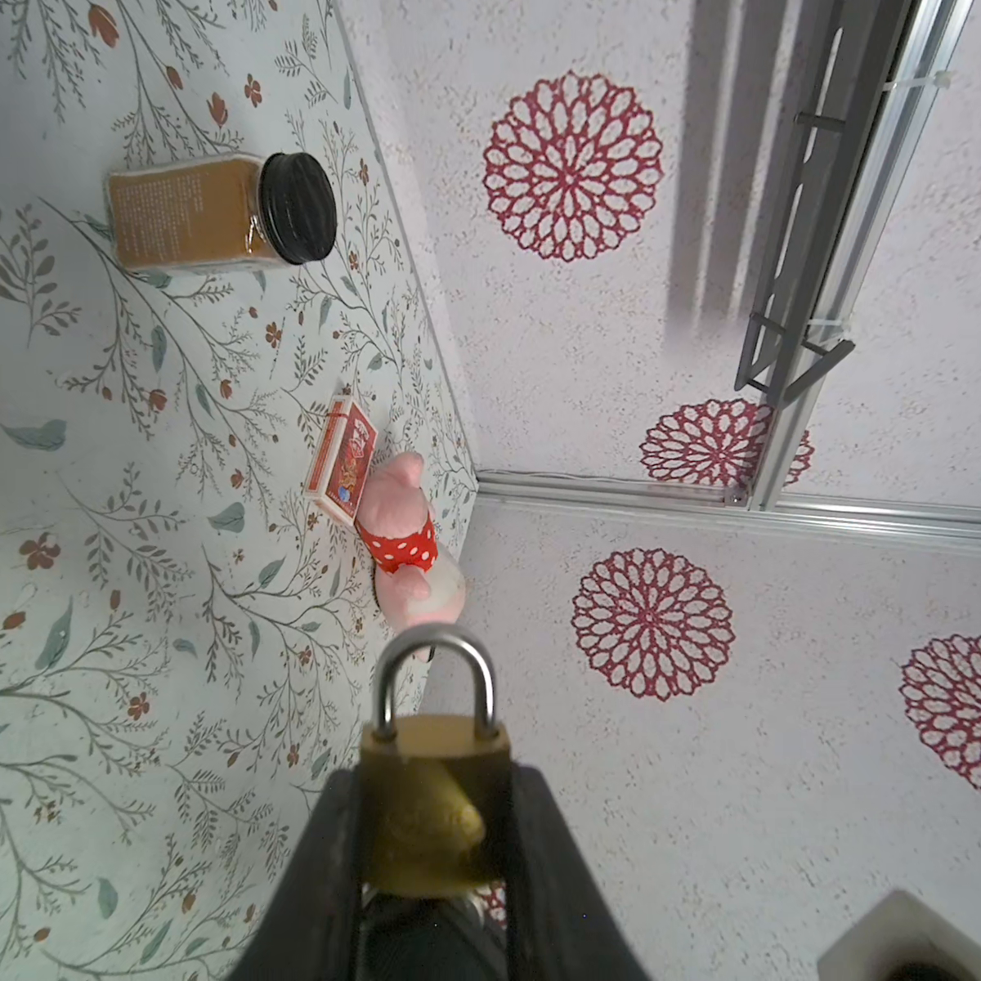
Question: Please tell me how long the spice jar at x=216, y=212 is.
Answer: About 10.7 centimetres.

